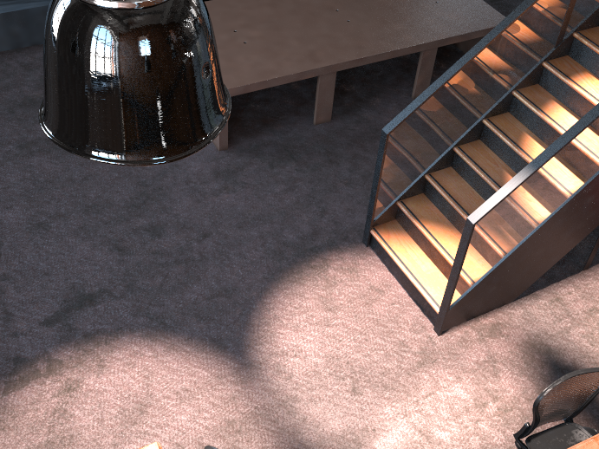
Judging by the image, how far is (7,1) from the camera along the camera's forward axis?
8792 millimetres

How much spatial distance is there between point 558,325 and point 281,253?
2.46m

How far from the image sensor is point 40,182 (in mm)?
7332

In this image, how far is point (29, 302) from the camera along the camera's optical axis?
6.27m

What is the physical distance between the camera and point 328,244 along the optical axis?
6981 millimetres

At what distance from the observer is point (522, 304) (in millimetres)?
6612

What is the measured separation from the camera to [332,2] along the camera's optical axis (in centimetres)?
876

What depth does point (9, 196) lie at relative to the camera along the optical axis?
23.5 feet

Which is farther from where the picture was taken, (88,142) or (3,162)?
(3,162)

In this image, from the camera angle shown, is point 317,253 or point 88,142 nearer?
point 88,142

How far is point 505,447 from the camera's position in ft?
18.3

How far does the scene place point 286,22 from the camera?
8351mm

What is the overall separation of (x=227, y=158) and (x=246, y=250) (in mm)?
1297

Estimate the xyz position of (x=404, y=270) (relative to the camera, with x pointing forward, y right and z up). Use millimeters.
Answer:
(6530, 894, -388)

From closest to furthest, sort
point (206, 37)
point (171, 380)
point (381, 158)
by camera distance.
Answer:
point (206, 37), point (171, 380), point (381, 158)

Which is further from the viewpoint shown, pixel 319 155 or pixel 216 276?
pixel 319 155

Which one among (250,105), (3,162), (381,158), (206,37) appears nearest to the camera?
(206,37)

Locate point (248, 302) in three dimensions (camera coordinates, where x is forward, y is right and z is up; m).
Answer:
(6.43, -0.43, -0.66)

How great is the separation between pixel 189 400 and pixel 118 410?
1.68 feet

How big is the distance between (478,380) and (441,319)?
0.56 meters

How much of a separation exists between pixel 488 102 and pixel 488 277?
1.53 metres

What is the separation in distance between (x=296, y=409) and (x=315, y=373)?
0.37 m

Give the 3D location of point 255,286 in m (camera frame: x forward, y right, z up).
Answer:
(6.56, -0.38, -0.53)
